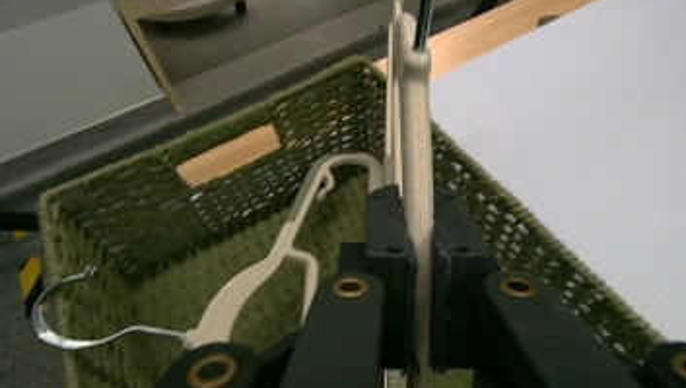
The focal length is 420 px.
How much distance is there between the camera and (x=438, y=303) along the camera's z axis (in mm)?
82

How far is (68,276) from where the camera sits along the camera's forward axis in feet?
0.856

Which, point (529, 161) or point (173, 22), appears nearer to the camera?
point (529, 161)

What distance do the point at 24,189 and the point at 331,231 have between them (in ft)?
4.523

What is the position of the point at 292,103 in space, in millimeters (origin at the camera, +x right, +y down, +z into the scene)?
(-40, -72, 339)

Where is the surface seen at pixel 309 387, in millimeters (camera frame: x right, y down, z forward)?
(-4, 24, 52)

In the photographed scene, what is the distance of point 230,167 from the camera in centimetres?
45.9

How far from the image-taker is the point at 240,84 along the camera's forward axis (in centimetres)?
155.1

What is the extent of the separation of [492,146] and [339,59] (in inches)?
49.08

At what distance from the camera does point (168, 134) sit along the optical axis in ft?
4.684

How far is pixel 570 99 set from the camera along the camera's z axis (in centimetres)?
46.2

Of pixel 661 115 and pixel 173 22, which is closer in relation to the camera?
pixel 661 115

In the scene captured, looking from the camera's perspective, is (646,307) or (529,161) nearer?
(646,307)

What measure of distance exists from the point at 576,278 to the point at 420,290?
174 millimetres

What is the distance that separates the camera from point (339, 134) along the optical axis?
391mm

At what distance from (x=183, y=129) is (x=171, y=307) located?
46.75 inches

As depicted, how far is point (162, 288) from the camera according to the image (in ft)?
1.211
